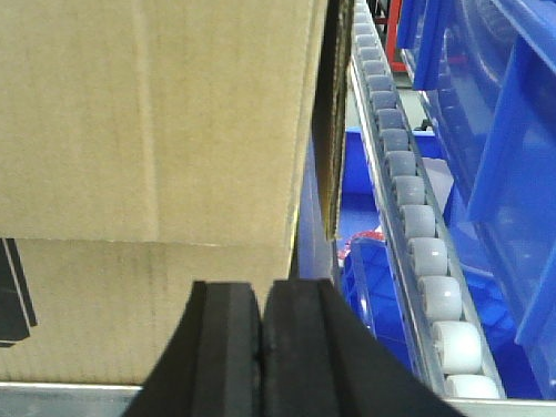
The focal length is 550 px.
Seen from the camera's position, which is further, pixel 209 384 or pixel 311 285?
pixel 311 285

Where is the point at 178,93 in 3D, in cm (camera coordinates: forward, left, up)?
(16.4, 3.0, 3.5)

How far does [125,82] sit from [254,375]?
0.11m

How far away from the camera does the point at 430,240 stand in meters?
0.42

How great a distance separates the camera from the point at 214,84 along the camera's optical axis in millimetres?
162

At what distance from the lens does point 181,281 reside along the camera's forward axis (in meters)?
0.24

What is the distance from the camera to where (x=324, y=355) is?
89 mm

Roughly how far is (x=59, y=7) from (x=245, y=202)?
0.08 m

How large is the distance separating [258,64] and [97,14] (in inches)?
1.88

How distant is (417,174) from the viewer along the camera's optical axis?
489 millimetres

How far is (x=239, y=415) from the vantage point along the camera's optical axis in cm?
7.4

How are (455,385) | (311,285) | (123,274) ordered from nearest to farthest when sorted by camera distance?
(311,285), (123,274), (455,385)

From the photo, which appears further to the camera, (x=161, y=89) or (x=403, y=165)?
(x=403, y=165)

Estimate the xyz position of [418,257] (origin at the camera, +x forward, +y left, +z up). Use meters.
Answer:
(0.412, -0.103, -0.036)

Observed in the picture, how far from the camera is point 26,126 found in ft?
0.55

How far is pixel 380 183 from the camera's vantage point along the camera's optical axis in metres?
0.52

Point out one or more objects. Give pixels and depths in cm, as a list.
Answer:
- rail [12,408]: 28.8 cm
- box [522,142]: 33.4 cm
- grey roller track [416,242]: 42.1 cm
